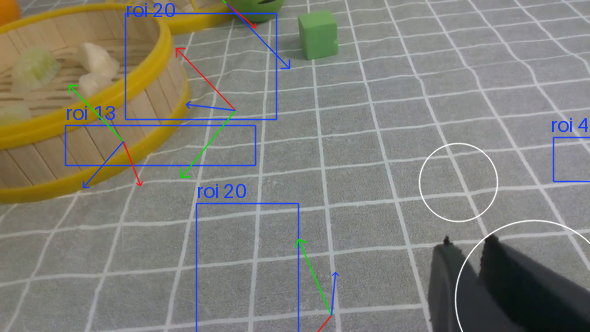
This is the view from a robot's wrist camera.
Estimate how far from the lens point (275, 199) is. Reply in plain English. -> Estimated at 304 millimeters.
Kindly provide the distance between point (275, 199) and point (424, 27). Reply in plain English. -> 293 millimeters
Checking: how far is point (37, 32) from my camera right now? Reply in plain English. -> Somewhere near 426 millimeters.
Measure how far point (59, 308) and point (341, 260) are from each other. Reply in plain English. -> About 175 millimeters.
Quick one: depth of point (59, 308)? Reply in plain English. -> Maybe 257 millimeters.
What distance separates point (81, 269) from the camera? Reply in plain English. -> About 277 millimeters from the camera.
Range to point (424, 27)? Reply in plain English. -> Approximately 471 millimeters.
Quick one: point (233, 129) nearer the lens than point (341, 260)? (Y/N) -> N
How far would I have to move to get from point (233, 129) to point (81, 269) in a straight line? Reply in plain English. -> 163 millimeters or so.
